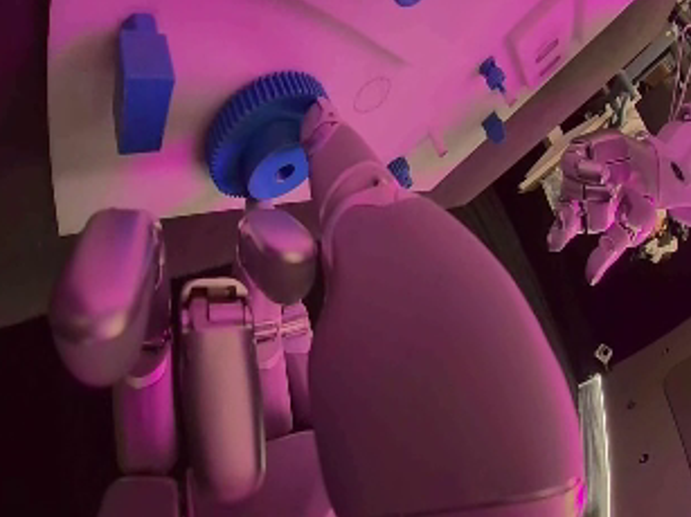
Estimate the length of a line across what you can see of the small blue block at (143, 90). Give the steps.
Physical size ≈ 3.1 cm
Endpoints: (140, 152), (148, 13)
Size in the image = √((148 - 140)² + (152 - 13)²) = 139 px
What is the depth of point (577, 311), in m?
2.35
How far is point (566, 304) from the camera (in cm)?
239.4
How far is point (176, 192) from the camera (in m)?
0.14
